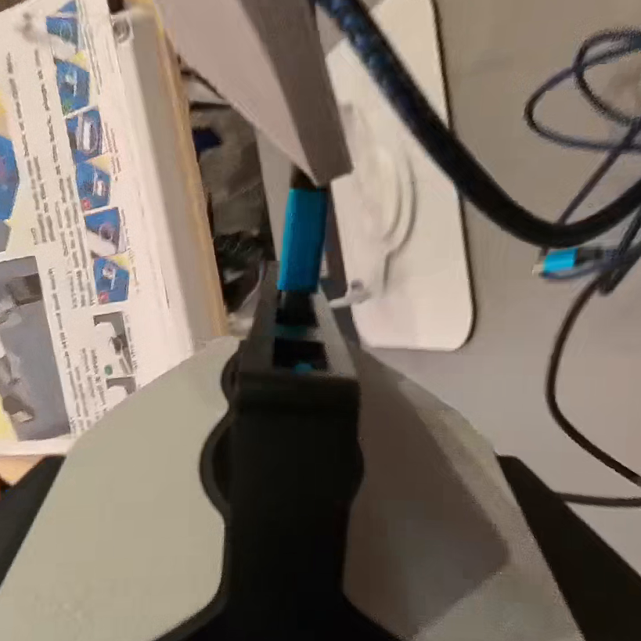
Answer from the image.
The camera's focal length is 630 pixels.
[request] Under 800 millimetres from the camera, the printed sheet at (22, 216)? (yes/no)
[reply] Yes
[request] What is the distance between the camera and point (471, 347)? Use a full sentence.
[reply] From the lens, point (471, 347) is about 416 millimetres away.
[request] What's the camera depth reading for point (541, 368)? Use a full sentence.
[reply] Along the camera's viewing axis, point (541, 368) is 360 millimetres out.
